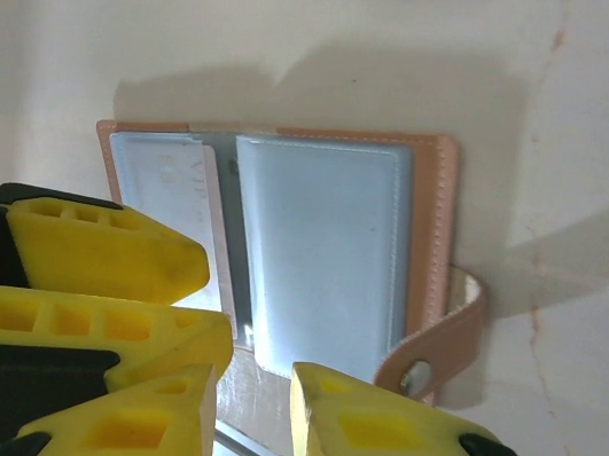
Operator: What's the spacing between the jaw tips and the white credit card seen at <164, 170>, in centimeters? Number only.
Robot: 11.1
Operator: left or right for the card holder seen at <442, 328>
Robot: right
Operator: What's the approach distance from the fingertips to the card holder seen at <442, 328>, in centimeters? Number only.
Robot: 1.8
